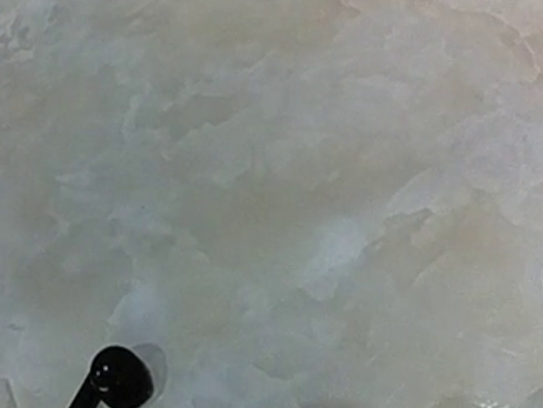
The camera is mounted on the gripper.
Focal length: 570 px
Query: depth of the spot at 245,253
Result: I'd estimate 16.5 cm.
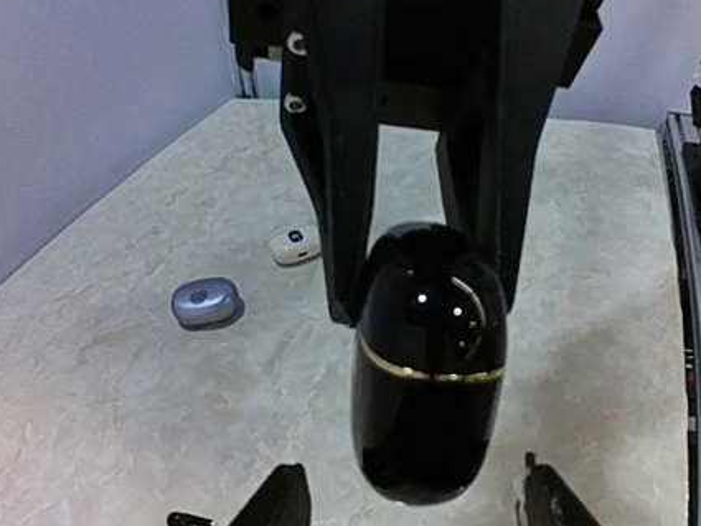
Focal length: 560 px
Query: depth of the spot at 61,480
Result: I'd estimate 37.4 cm.
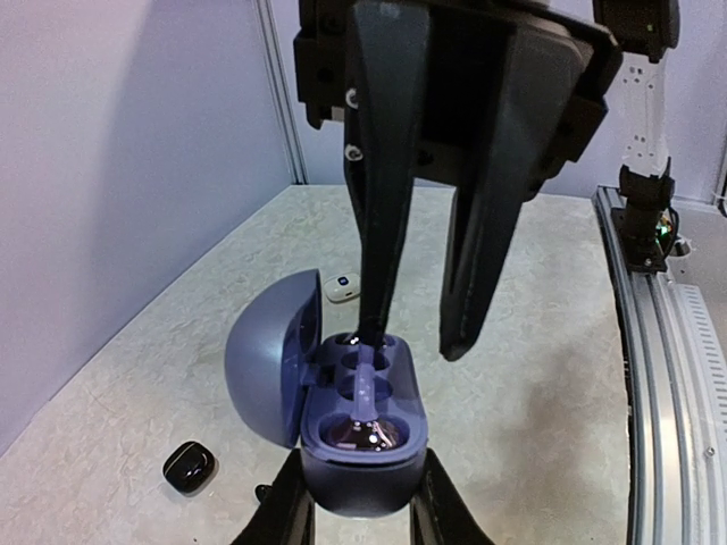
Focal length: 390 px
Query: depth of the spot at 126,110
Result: I'd estimate 52.4 cm.
